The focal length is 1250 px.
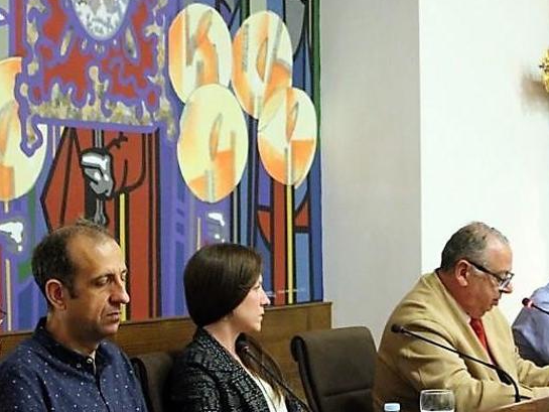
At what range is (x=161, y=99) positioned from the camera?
4343mm

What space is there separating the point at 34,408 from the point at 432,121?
268cm

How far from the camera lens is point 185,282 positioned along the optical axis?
3448mm

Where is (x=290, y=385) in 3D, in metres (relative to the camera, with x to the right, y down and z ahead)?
(0.06, 0.69, 4.81)

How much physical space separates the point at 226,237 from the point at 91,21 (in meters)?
1.00

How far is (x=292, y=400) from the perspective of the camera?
3543 mm

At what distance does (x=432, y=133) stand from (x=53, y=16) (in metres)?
1.76

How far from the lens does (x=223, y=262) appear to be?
3414 millimetres

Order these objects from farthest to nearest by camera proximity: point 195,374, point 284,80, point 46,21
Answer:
point 284,80 > point 46,21 > point 195,374

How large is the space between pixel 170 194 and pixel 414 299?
1.01 meters

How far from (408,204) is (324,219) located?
391 millimetres

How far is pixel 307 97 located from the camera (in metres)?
5.12

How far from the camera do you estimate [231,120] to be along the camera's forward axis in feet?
15.3

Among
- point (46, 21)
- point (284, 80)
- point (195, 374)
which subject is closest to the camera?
point (195, 374)

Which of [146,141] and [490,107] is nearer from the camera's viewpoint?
[146,141]

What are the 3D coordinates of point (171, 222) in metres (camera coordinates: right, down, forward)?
(-0.36, 0.06, 4.38)

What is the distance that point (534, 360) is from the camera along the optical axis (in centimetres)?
450

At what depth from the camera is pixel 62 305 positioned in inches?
117

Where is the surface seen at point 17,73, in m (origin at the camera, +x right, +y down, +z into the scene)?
(-0.78, -0.41, 3.81)

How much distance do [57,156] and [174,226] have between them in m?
0.61

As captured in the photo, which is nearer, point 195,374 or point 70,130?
point 195,374

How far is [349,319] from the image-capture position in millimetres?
5165
